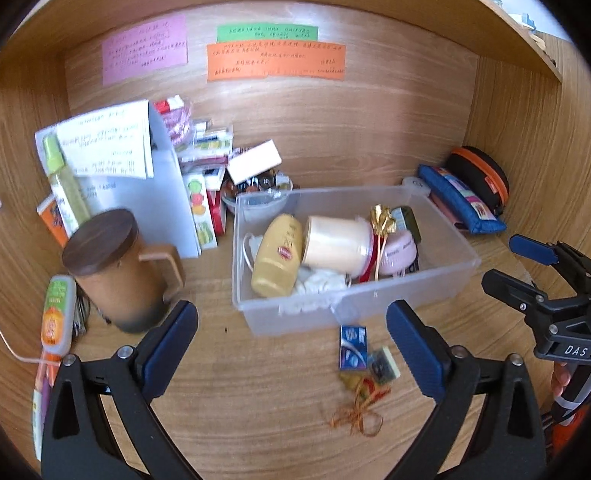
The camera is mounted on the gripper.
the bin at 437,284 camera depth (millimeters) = 210
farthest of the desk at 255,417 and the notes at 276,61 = notes
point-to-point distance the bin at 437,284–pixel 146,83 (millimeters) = 464
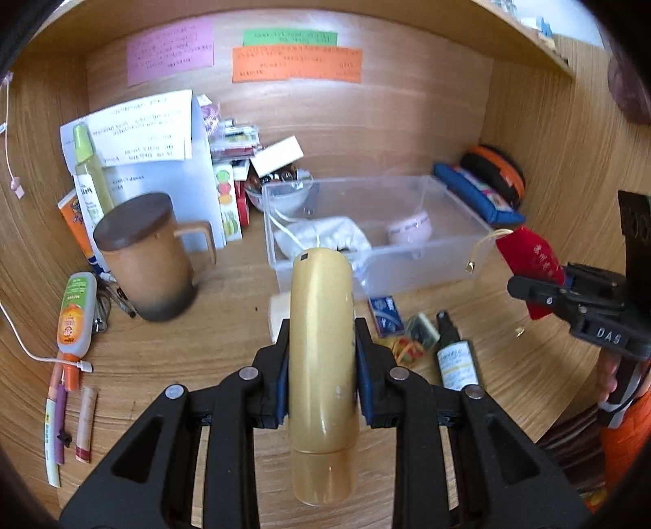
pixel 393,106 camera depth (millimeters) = 379
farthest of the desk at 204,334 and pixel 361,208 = pixel 361,208
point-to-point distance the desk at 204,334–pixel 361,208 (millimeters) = 274
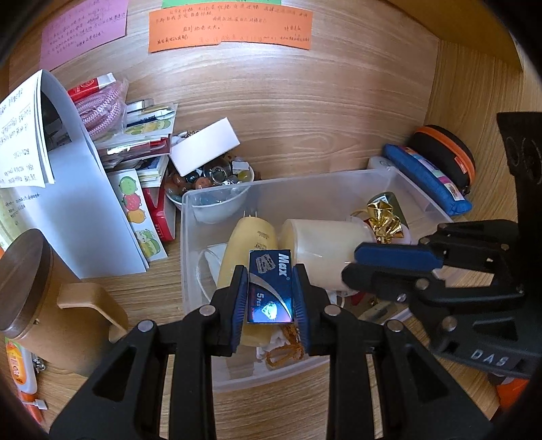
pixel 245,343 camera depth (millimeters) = 117
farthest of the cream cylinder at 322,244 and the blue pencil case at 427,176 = blue pencil case
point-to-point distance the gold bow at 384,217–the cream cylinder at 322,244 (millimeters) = 62
